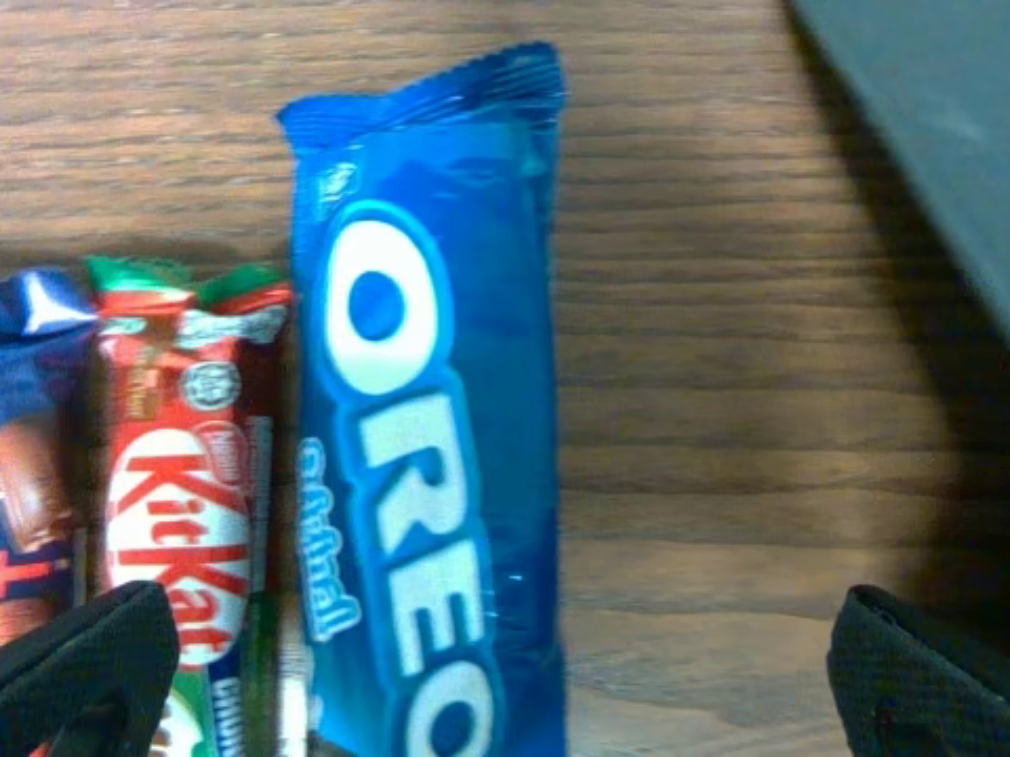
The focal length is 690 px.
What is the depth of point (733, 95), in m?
0.16
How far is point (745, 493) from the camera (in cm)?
14.7
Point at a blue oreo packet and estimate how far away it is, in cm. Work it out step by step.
Position in the image: (423, 175)
Opposite edges: (304, 399), (554, 399)
Size in the image = 554 - 304 = 250 px
True size ~ 4.1 cm
Distance from the camera = focal length * true size / size in the image = 690 * 4.1 / 250 = 11.3 cm
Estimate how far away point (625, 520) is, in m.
0.14
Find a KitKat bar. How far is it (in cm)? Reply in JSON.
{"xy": [190, 345], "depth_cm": 12.5}
